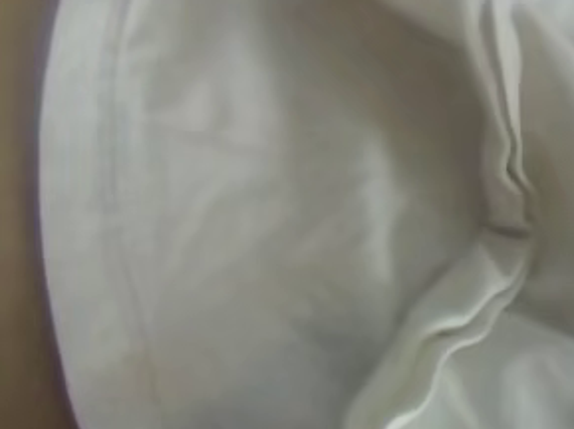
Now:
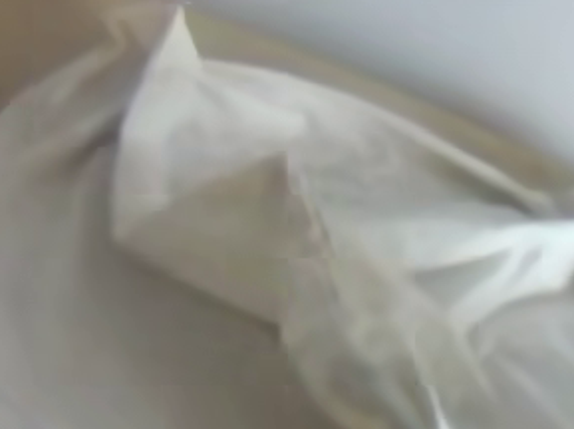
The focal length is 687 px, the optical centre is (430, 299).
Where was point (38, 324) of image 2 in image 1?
[225, 43]
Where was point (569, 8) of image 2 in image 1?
out of view
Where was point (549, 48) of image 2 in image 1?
out of view
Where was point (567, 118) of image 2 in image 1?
out of view
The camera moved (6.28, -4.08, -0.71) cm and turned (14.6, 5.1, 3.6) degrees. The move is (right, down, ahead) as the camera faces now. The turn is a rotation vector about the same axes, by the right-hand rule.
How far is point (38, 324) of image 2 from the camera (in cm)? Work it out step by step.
Same point in image 1: (225, 43)
Lens distortion: too large to triangulate
Depth: about 26.3 cm
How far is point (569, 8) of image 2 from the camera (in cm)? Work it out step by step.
Same point in image 1: out of view, so can't triangulate
Depth: about 60.8 cm
